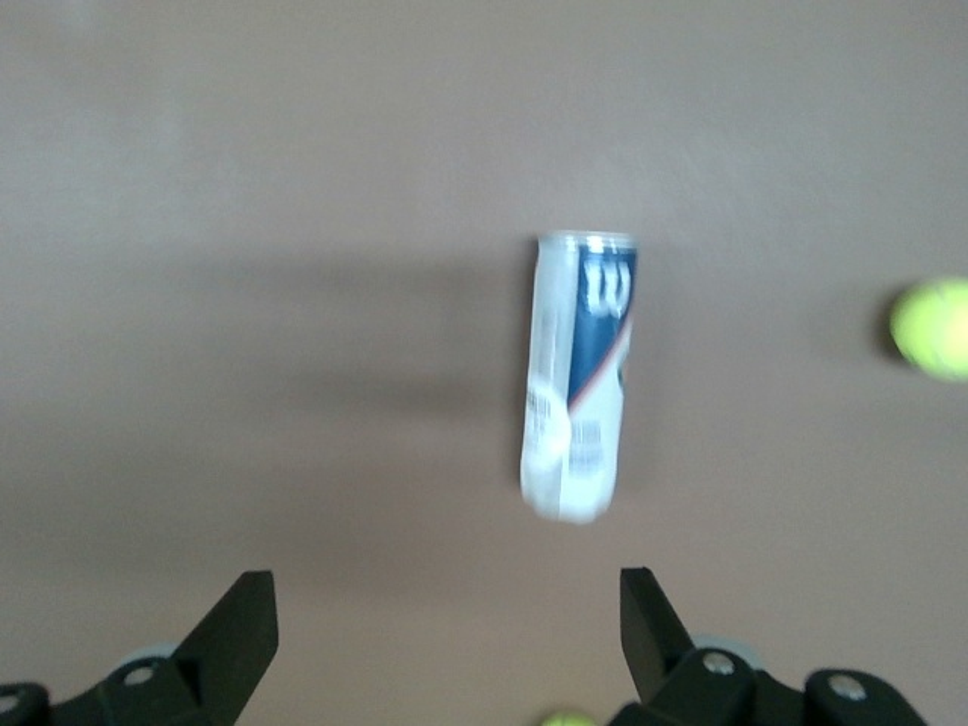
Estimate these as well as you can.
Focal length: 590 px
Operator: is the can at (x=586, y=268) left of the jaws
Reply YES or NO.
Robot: NO
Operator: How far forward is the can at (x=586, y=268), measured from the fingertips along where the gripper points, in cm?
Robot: About 24.1 cm, forward only.
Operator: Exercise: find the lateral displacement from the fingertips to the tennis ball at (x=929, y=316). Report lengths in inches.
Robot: Best guess: 12.7 in to the right.
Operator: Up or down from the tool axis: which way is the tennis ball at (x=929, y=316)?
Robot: It's up.
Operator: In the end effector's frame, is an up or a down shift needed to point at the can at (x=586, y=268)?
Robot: Go up.
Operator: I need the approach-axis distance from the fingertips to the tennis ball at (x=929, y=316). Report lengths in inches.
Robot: Around 9.8 in to go.
